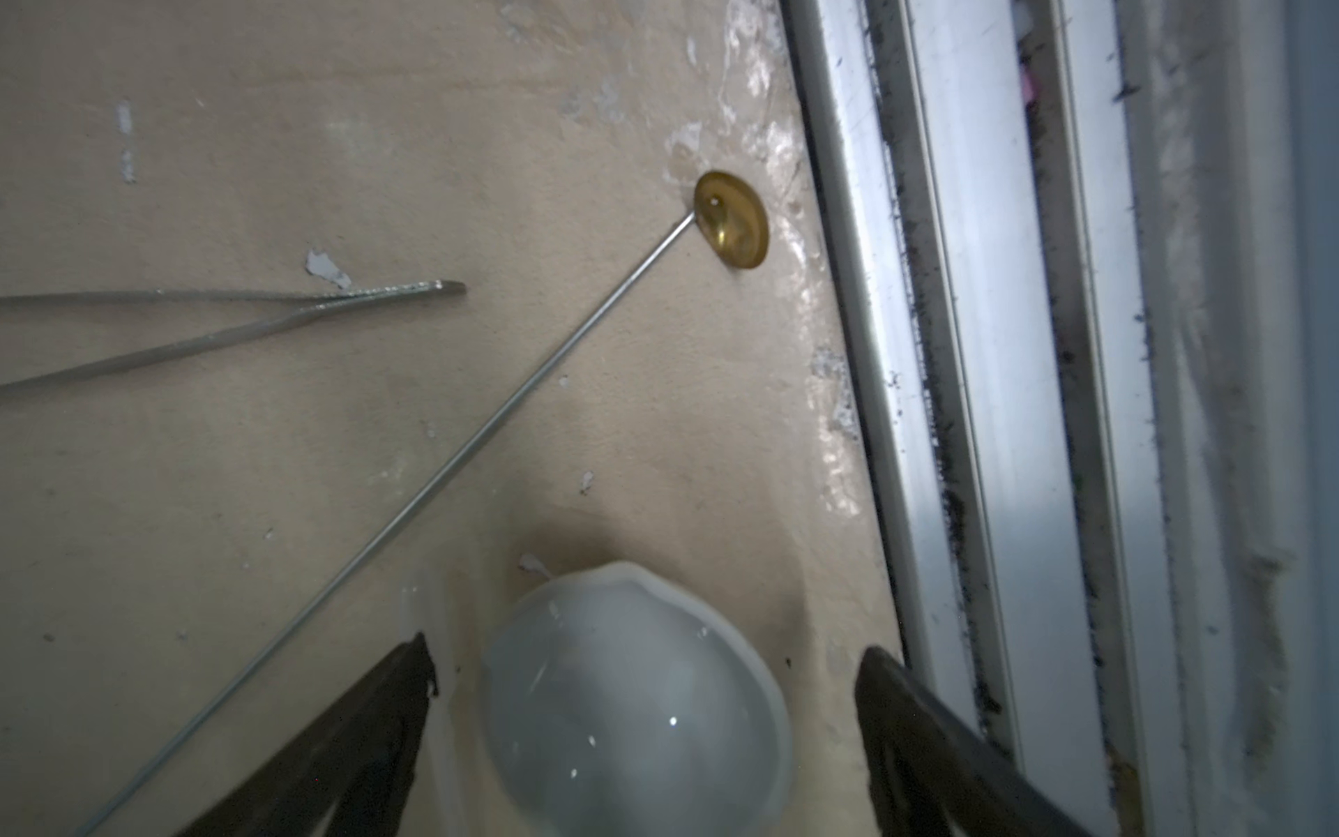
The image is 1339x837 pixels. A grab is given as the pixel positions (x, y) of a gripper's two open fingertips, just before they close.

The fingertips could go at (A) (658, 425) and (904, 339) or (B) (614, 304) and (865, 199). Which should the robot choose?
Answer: B

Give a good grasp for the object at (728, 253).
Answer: [[667, 270], [794, 182]]

